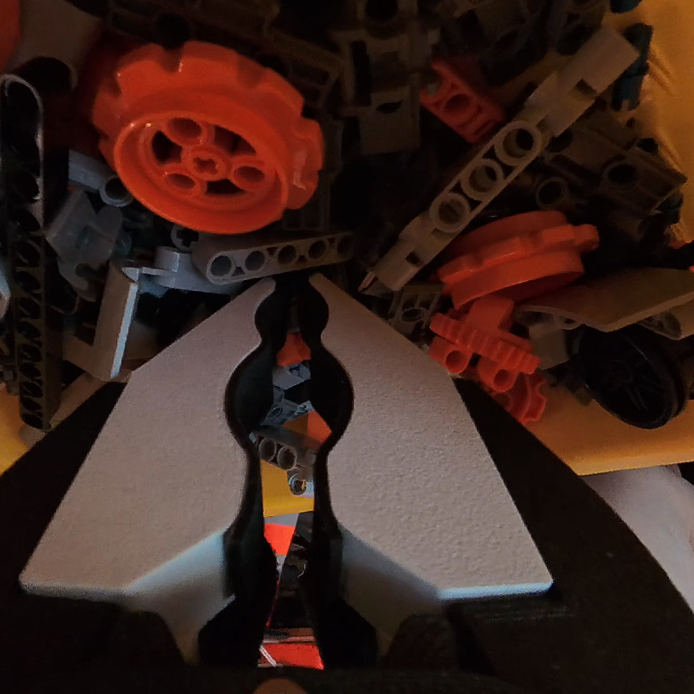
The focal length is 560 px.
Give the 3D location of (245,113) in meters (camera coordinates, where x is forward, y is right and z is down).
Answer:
(0.083, -0.016, -0.036)

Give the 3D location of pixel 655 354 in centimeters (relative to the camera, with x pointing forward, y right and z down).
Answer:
(13.4, 6.9, 0.1)

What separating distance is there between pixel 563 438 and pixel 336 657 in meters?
0.09

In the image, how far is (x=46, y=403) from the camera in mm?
135

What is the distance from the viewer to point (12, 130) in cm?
8.4

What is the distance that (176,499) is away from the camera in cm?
7.4

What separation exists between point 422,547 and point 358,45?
78 mm

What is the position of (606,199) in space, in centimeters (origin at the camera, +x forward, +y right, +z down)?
(12.8, 5.6, -3.3)

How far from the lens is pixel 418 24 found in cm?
8.7

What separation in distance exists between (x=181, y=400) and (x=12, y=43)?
0.06 m

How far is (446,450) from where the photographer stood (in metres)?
0.08

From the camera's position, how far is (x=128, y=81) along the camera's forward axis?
0.265 feet

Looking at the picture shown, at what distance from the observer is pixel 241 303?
0.12 m

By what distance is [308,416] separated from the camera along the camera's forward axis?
173 mm

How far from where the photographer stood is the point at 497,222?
0.411 ft
